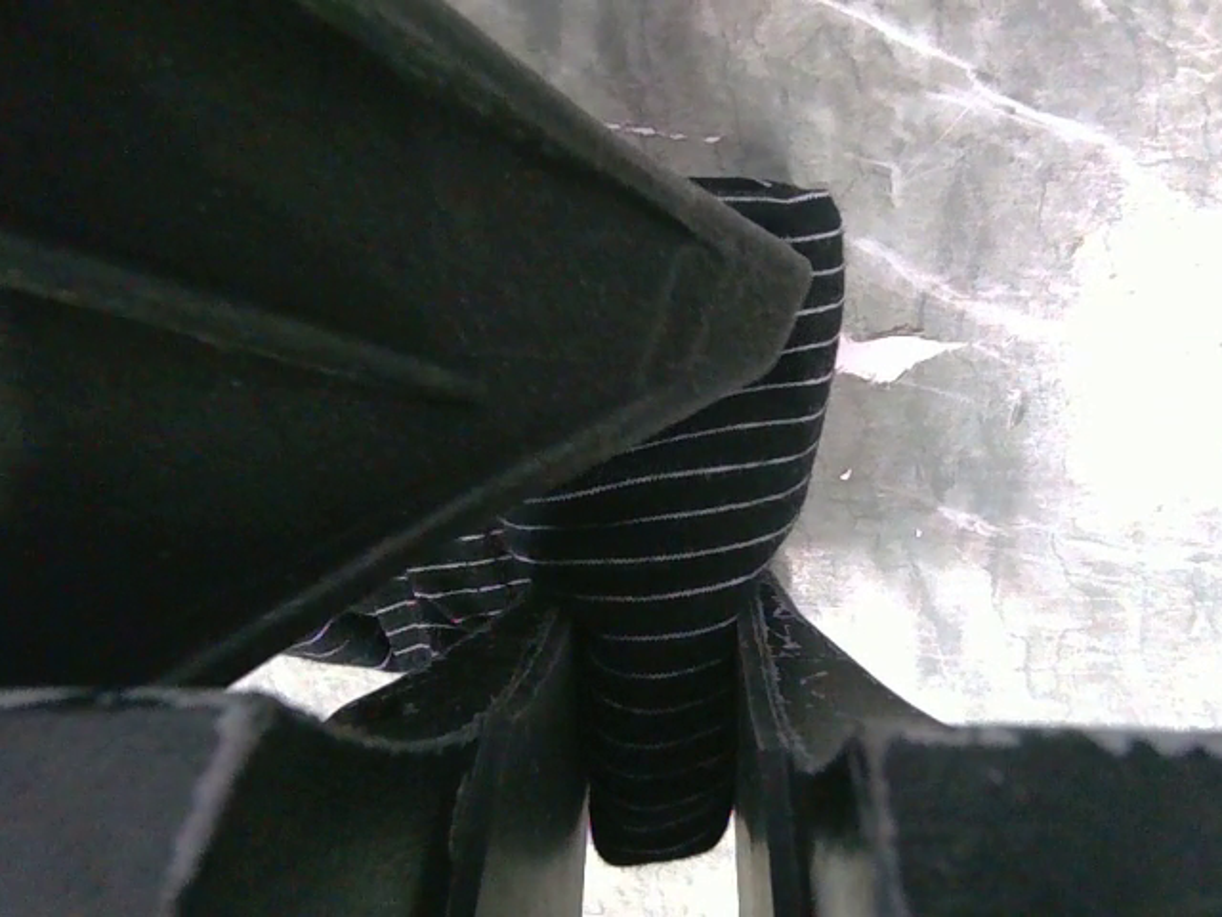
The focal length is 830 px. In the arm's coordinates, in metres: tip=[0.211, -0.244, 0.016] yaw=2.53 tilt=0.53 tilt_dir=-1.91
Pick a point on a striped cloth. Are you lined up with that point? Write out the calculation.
Striped cloth: at (640, 549)
Where the gripper would land: (685, 533)
Error right in the image ≈ 0.004 m
Error up in the image ≈ 0.024 m
Image right, in the arm's axes = (cos(yaw), sin(yaw)) = (cos(2.53), sin(2.53)) = (-0.819, 0.574)
Image up, in the arm's axes = (-sin(yaw), cos(yaw)) = (-0.574, -0.819)
Move = error right × image right + error up × image up = 0.004 × (-0.819, 0.574) + 0.024 × (-0.574, -0.819) = (-0.017, -0.017) m
New position = tip + move = (0.211, -0.244) + (-0.017, -0.017) = (0.194, -0.261) m
Distance to move = √((-0.017)² + (-0.017)²) = 0.024 m
Lined up (within 0.02 m)? 0.024 ≥ 0.02, so no
